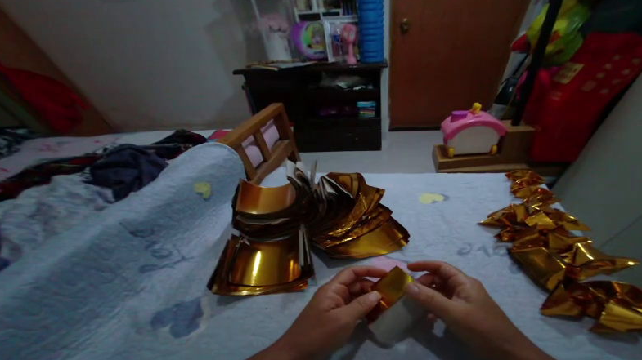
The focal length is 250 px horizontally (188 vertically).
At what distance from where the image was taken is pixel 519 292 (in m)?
0.27

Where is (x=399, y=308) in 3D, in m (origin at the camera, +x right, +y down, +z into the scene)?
(0.081, 0.181, 0.231)

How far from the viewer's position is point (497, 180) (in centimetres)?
52.1

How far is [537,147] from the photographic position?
0.96 m

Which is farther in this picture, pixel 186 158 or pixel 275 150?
pixel 275 150

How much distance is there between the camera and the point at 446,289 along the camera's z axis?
24.2 cm

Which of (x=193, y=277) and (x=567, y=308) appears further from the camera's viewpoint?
(x=193, y=277)

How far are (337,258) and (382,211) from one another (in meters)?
0.14

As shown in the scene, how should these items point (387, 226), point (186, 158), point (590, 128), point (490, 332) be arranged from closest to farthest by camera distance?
point (490, 332), point (387, 226), point (186, 158), point (590, 128)

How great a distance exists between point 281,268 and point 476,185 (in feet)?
1.50

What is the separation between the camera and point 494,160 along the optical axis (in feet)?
3.44

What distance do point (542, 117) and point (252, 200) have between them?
111.4 centimetres

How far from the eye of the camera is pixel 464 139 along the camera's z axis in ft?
3.27

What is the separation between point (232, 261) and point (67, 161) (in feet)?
3.46

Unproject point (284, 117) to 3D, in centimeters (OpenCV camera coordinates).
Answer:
(-13.5, -32.4, 116.1)

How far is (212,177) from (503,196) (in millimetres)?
629

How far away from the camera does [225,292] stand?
0.32 m

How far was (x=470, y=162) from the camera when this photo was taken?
107.3 centimetres

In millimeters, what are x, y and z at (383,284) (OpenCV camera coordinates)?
(71, 160, 264)

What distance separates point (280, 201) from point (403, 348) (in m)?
0.33

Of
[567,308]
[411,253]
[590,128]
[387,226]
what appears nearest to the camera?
[567,308]

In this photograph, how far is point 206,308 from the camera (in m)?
0.33

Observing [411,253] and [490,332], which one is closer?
[490,332]
